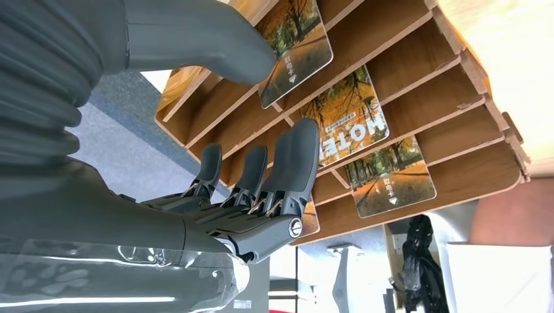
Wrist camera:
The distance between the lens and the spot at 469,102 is 13 cm.
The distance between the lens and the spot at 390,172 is 16 cm.
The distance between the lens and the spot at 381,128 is 13 cm.
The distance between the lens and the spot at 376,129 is 14 cm.
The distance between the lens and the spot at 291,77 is 14 cm.
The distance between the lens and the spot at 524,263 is 34 cm.
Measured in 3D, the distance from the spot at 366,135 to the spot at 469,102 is 5 cm.
